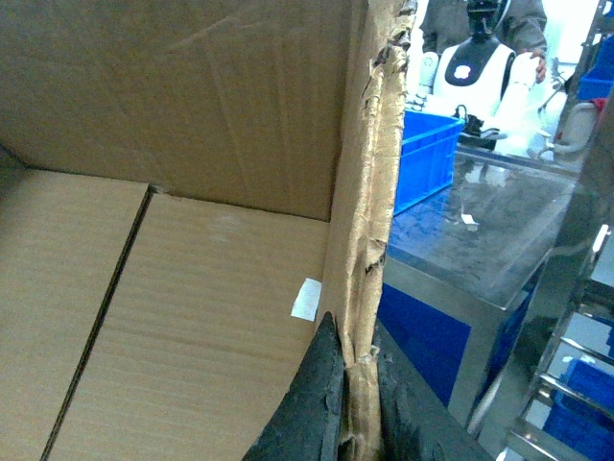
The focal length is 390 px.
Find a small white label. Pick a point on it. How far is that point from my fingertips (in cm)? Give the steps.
Where the fingertips would meet: pixel (346, 325), depth ≈ 10.1 cm
Small white label: pixel (307, 299), depth ≈ 28.5 cm
Ahead = object depth - fingertip depth = 28.5 - 10.1 = 18.4 cm
Right of the fingertips ≈ -1.3 cm
Down from the fingertips ≈ 2.2 cm
Distance = sqrt(ahead^2 + right^2 + down^2) = sqrt(18.4^2 + (-1.3)^2 + 2.2^2) = 18.6 cm
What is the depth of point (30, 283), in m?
0.287
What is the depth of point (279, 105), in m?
0.214
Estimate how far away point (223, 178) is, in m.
0.290
